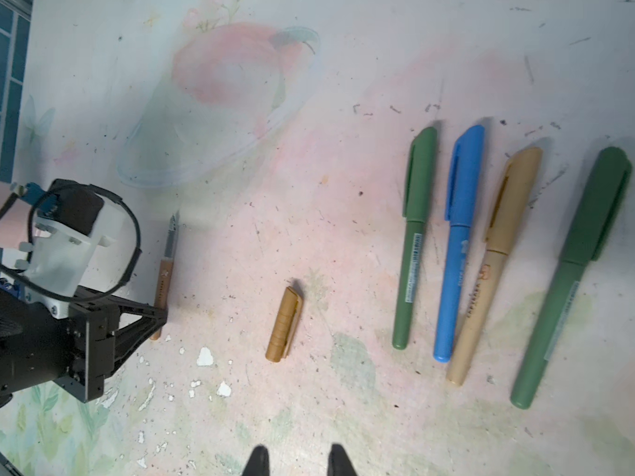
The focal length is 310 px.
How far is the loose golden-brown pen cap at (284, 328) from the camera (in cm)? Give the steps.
Actual span ≈ 5.9 cm
Edge pixels: (275, 362), (296, 289)
Span in pixels = √((296 - 275)² + (362 - 289)²) = 76 px
Depth = focal length × actual span / span in pixels = 310 × 5.9 / 76 = 24.1 cm
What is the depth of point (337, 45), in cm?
25.6
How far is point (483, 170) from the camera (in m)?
0.202
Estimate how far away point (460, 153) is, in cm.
20.0
